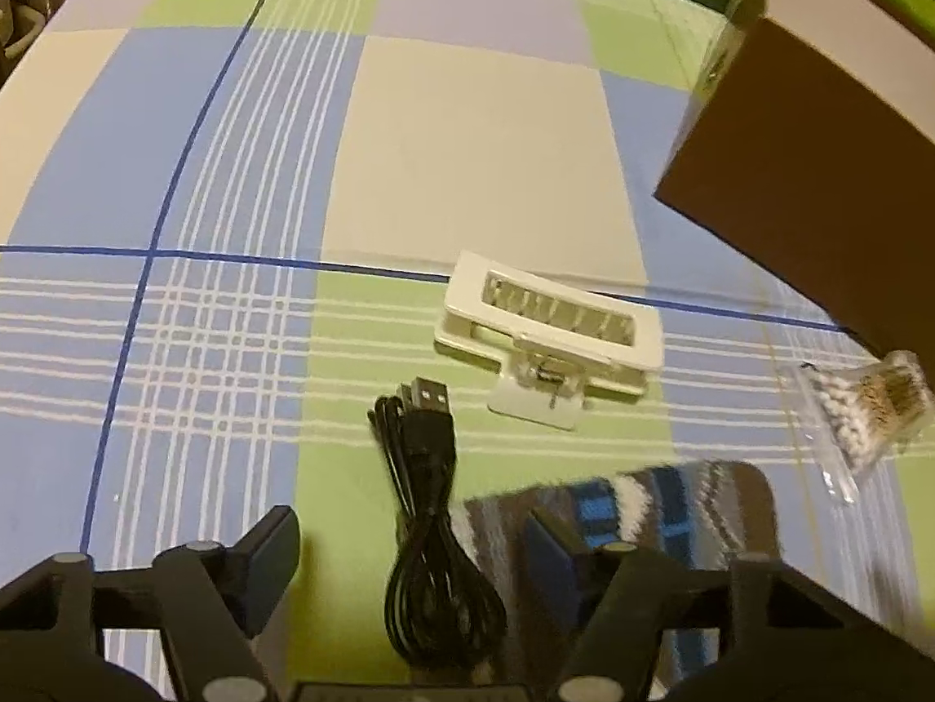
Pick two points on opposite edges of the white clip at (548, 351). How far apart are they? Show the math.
Actual size ~ 8.5 cm
Endpoints: (441, 319), (647, 382)
Apparent size = sqrt((647 - 441)**2 + (382 - 319)**2) = 215 px
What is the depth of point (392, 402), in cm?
20.0
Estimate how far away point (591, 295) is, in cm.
22.6
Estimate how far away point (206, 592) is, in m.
0.084
